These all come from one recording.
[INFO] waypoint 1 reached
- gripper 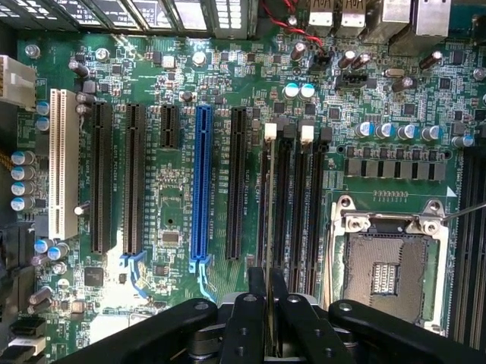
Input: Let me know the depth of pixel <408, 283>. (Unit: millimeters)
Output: Depth: 186 millimetres.
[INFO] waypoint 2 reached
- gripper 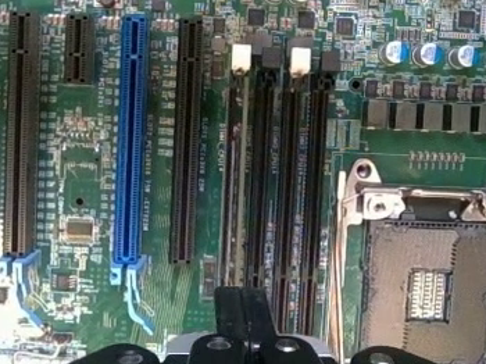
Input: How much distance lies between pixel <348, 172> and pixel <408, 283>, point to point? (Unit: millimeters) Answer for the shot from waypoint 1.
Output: ~81 millimetres
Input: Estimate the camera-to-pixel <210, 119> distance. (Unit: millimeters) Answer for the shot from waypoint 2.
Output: Looks like 206 millimetres.
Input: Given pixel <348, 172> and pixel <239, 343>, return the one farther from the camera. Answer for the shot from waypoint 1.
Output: It would be pixel <348, 172>.
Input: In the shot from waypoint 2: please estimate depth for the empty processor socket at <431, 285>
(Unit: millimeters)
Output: Somewhere near 219 millimetres.
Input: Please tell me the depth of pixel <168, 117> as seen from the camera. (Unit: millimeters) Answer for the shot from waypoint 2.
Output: I'd say 204 millimetres.
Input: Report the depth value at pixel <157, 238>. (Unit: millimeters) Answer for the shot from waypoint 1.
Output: Pixel <157, 238> sits about 186 millimetres away.
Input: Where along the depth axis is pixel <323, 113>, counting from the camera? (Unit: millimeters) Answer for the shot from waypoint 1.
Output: It's roughly 182 millimetres from the lens.
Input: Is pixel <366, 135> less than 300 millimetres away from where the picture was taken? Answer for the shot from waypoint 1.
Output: Yes
